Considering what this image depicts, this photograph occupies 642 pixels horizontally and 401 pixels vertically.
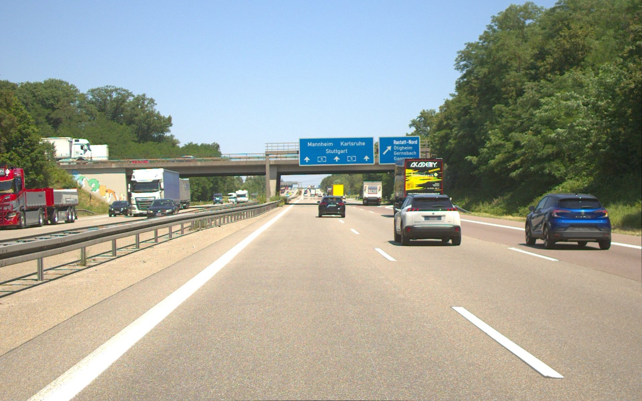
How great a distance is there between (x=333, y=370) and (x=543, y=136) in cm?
7181

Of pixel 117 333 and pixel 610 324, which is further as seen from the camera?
pixel 610 324

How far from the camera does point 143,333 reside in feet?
41.8

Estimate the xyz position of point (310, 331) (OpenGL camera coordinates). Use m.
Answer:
(-0.09, -1.52, -12.96)

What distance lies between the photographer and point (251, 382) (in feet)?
31.0

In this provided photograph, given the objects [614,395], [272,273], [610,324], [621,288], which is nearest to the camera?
[614,395]

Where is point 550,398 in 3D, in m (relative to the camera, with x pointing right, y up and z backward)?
(1.77, -1.53, -8.75)

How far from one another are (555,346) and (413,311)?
143 inches

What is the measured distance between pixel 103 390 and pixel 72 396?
0.30 m

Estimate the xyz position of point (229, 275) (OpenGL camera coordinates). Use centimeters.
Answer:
(-171, -150, -2193)

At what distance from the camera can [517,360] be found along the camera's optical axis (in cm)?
1074

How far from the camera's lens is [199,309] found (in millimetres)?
15368

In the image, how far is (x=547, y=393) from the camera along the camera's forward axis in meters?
8.99

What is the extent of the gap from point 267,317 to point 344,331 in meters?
1.68

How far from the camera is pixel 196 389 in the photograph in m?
9.12

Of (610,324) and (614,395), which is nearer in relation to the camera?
(614,395)

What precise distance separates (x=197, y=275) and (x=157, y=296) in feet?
15.3

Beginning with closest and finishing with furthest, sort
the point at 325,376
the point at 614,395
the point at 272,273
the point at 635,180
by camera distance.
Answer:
1. the point at 614,395
2. the point at 325,376
3. the point at 272,273
4. the point at 635,180

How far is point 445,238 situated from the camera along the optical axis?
3278 centimetres

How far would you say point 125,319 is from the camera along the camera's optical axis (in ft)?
46.5

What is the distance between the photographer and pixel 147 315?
1461 cm

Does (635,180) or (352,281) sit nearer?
(352,281)

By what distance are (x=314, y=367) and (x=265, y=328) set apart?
115 inches
